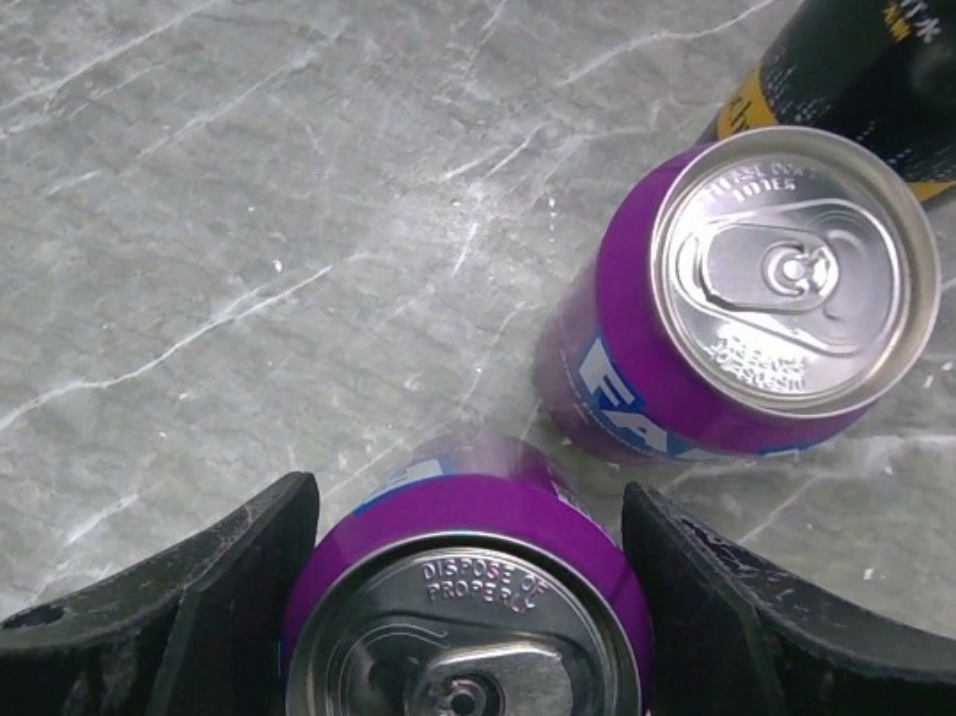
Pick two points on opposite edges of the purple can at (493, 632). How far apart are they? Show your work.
Physical span ≈ 4.0 cm
Edge pixels: (284, 631), (651, 634)
Span in pixels = √((651 − 284)² + (634 − 631)²) = 367 px
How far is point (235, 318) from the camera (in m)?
0.23
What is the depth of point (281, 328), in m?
0.23
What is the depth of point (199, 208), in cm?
23.7
